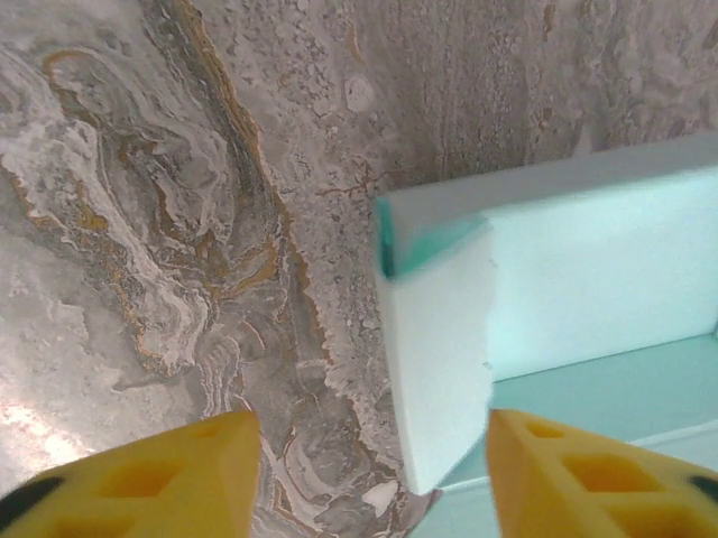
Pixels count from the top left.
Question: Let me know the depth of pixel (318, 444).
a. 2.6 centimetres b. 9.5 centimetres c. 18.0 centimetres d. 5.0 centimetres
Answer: c

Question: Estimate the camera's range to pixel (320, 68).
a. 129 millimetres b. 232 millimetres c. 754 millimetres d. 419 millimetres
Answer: a

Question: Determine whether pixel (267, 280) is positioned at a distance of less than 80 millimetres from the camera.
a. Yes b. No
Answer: b

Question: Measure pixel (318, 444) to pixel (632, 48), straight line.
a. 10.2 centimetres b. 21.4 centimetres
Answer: b

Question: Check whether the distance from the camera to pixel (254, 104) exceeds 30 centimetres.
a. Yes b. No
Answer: b

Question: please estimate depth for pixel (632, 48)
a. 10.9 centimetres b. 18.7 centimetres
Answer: b

